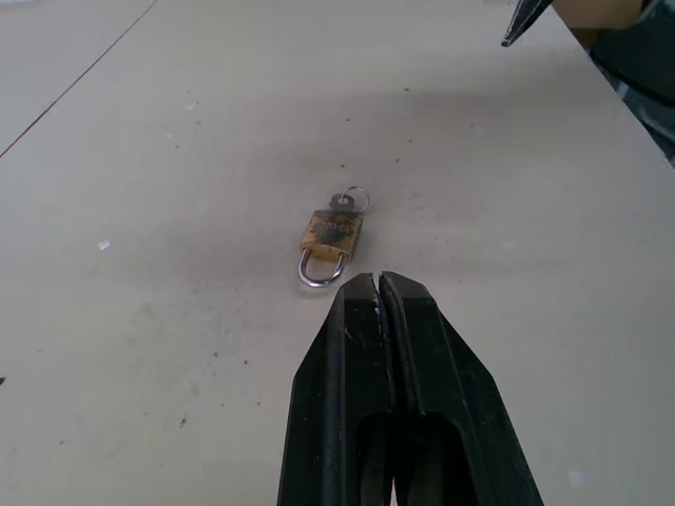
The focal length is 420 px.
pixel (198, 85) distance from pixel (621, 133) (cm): 28
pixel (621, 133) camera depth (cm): 24
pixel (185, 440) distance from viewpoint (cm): 14
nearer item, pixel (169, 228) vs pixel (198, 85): pixel (169, 228)
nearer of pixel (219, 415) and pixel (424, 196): pixel (219, 415)
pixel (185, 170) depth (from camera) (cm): 23
